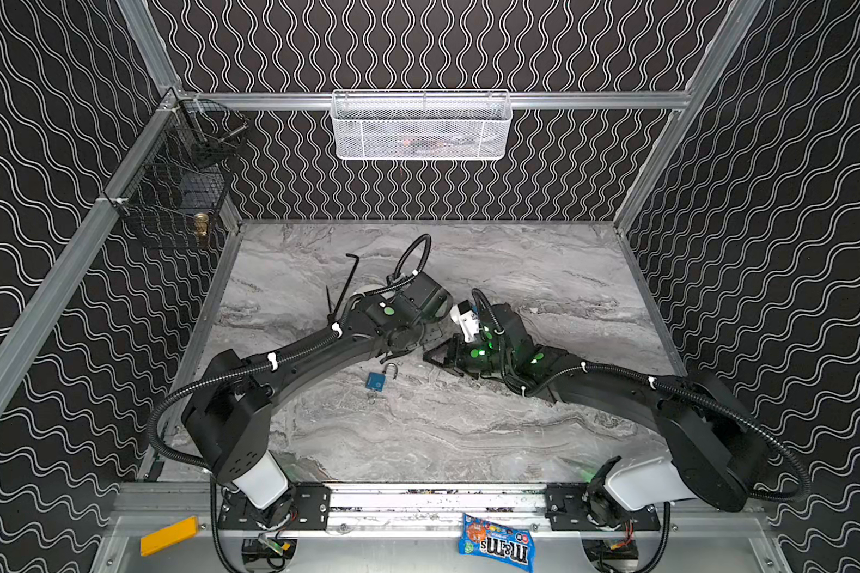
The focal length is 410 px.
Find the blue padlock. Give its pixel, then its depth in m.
(374, 381), 0.908 m
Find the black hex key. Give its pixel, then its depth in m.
(351, 275), 1.101 m
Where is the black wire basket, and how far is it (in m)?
(177, 195), 0.931 m
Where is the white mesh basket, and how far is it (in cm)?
(470, 130), 95.9 cm
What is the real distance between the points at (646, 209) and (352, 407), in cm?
95.4
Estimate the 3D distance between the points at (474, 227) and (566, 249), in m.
0.271
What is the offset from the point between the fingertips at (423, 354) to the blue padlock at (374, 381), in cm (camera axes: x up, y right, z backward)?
-7.7, -10.5, -8.3
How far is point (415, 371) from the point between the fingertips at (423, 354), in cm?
12.1
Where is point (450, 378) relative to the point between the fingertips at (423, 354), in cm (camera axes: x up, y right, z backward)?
-7.5, 6.6, -9.6
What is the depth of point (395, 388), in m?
0.909
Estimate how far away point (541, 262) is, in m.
1.132
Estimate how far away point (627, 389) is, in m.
0.519
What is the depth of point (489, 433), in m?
0.846
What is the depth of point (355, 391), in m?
0.898
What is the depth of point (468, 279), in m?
1.088
